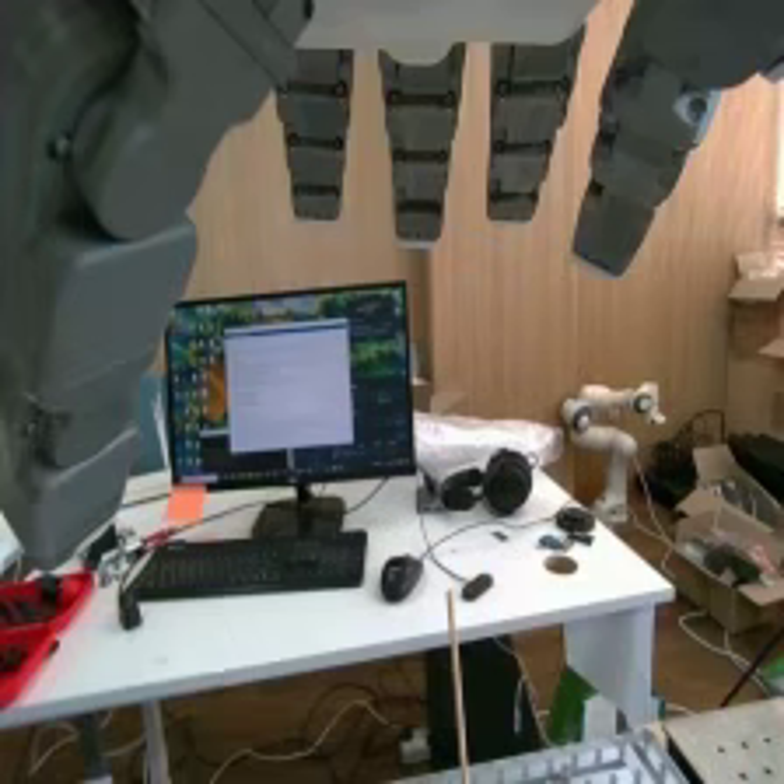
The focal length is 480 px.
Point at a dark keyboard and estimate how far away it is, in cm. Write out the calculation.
Position in the image: (176, 568)
Endpoints: (140, 573), (360, 560)
Apparent size = √((360 - 140)² + (573 - 560)²) = 220 px
True size ≈ 42.6 cm
Distance = focal length × true size / apparent size = 480 × 42.6 / 220 = 92.9 cm
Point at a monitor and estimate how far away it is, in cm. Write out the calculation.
Position in the image: (299, 390)
Endpoints: (168, 415), (409, 403)
Apparent size = √((409 - 168)² + (415 - 403)²) = 241 px
True size ≈ 53.1 cm
Distance = focal length × true size / apparent size = 480 × 53.1 / 241 = 105.8 cm
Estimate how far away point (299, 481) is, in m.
1.06
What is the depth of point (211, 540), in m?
1.04
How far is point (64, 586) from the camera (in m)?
0.86
